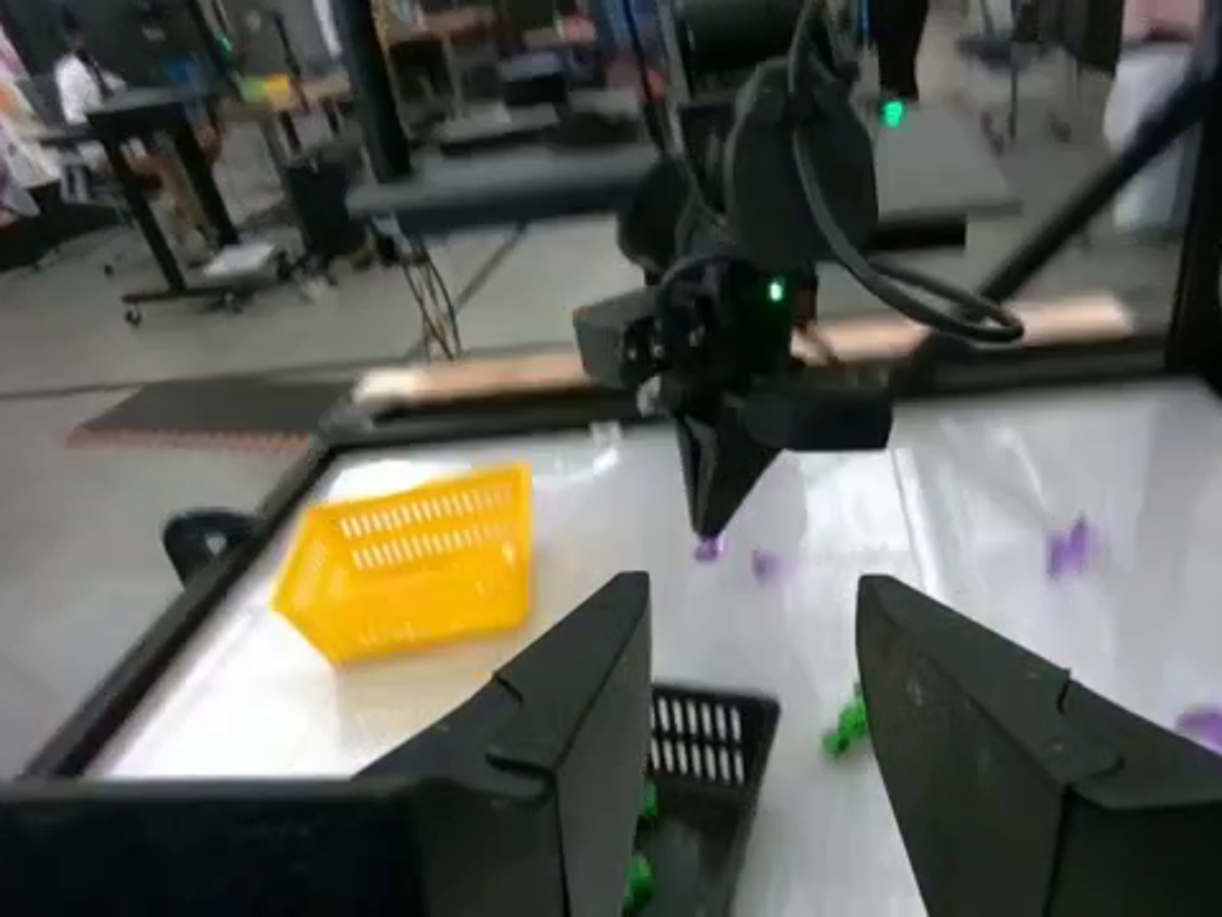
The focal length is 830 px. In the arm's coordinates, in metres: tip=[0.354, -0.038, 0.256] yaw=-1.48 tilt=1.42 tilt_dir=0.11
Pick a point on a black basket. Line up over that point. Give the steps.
Black basket: at (711, 727)
Going straight down, the gripper lands: below the picture
Offset right in the picture ~ -0.022 m
Offset up in the picture ~ 0.186 m
Picture right, in the arm's axes = (cos(yaw), sin(yaw)) = (cos(-1.48), sin(-1.48)) = (0.091, -0.996)
Picture up, in the arm's axes = (-sin(yaw), cos(yaw)) = (0.996, 0.091)
Move = offset right * picture right + offset up * picture up = -0.022 * (0.091, -0.996) + 0.186 * (0.996, 0.091) = (0.183, 0.039) m
New position = tip + move = (0.354, -0.038) + (0.183, 0.039) = (0.537, 0.001) m
Length of the move = sqrt(0.183**2 + 0.039**2) = 0.187 m
Lined up before the move (within 0.02 m)? 0.187 >= 0.02, so no
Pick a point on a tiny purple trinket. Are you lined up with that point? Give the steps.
Tiny purple trinket: at (1215, 717)
Going straight down, the gripper lands: below the picture
Offset right in the picture ~ 0.210 m
Offset up in the picture ~ 0.190 m
Picture right, in the arm's axes = (cos(yaw), sin(yaw)) = (cos(-1.48), sin(-1.48)) = (0.091, -0.996)
Picture up, in the arm's axes = (-sin(yaw), cos(yaw)) = (0.996, 0.091)
Move = offset right * picture right + offset up * picture up = 0.210 * (0.091, -0.996) + 0.190 * (0.996, 0.091) = (0.208, -0.192) m
New position = tip + move = (0.354, -0.038) + (0.208, -0.192) = (0.562, -0.230) m
Length of the move = sqrt(0.208**2 + (-0.192)**2) = 0.283 m
Lined up (within 0.02 m)? 0.283 >= 0.02, so no
